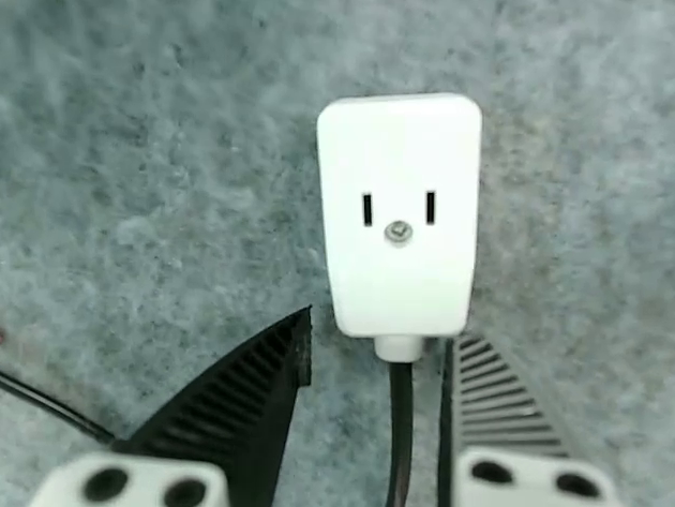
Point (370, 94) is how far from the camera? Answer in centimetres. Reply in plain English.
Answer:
Along the camera's viewing axis, point (370, 94) is 10.4 centimetres out.
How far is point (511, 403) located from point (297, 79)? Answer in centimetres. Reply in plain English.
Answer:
The 3D distance between point (511, 403) and point (297, 79) comes to 7.8 centimetres.
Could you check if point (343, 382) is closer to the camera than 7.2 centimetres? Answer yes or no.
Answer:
no
